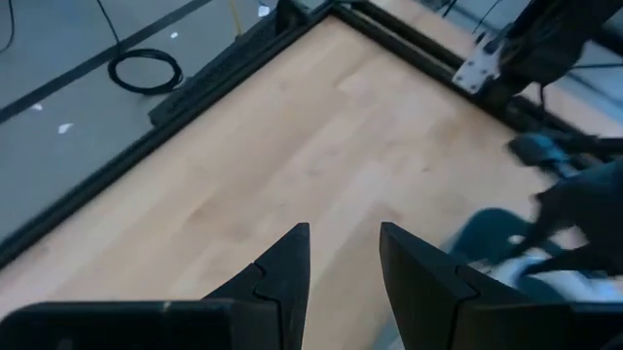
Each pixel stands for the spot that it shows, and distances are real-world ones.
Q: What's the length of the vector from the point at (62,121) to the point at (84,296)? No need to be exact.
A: Just about 1388 millimetres.
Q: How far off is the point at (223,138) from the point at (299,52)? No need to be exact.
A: approx 235 millimetres
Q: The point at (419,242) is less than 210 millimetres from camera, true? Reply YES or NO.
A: YES
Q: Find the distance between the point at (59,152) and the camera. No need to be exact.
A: Around 1332 millimetres.
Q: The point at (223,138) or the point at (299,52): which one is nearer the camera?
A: That would be the point at (223,138).
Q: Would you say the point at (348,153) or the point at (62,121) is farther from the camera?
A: That's the point at (62,121).
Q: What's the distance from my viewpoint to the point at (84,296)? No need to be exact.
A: The camera is 375 millimetres from the point at (84,296).
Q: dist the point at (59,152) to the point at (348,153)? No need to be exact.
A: 1406 millimetres
